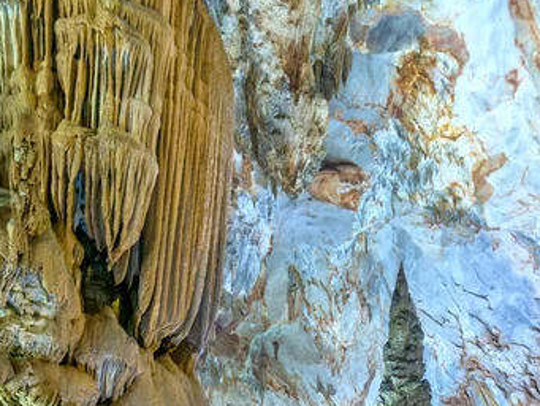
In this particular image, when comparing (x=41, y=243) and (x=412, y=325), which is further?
(x=412, y=325)

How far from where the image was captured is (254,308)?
14911 millimetres

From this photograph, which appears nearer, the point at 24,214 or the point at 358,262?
the point at 24,214

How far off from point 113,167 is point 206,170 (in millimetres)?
1219

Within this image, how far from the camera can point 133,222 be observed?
546cm

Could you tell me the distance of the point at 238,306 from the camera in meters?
14.8

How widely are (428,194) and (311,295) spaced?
476cm

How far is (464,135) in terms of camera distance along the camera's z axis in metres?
9.29

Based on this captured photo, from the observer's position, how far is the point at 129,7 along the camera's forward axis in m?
5.53

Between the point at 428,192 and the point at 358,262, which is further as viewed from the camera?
the point at 358,262

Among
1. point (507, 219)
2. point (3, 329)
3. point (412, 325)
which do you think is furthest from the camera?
point (412, 325)

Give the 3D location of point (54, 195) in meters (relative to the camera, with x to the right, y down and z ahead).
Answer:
(-1.57, -0.04, 5.18)

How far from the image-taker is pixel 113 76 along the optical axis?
5.40 metres

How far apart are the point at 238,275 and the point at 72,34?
26.9ft

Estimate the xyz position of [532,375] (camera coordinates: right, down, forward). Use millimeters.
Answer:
(4381, 2863, 10708)

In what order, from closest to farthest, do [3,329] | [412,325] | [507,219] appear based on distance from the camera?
1. [3,329]
2. [507,219]
3. [412,325]

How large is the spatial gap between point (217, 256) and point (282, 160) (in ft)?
15.2

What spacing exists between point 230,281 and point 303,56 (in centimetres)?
521

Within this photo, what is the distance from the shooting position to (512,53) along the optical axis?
8.03m

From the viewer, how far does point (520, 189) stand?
9.12 metres

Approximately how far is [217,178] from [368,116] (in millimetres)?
4797

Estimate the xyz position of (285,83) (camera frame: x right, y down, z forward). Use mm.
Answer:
(241, -1692, 9764)

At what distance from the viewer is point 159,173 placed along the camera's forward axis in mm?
5830
